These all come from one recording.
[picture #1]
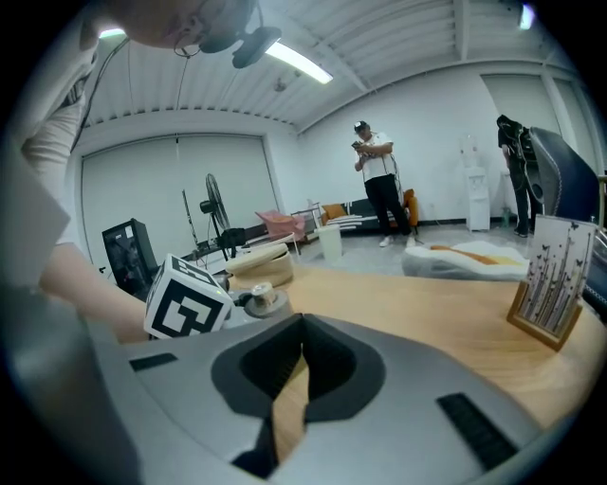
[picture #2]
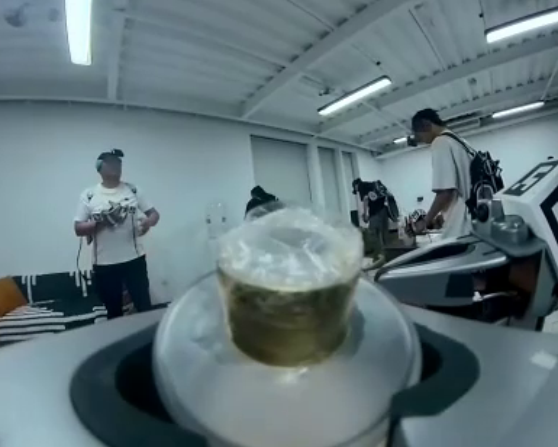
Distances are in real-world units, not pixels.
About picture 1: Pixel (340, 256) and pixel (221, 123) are 10.2 feet apart.
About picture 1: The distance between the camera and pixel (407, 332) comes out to 0.6 feet.
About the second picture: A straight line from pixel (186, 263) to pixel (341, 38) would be 11.2 feet long.
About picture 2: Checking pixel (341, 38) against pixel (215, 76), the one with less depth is pixel (341, 38).
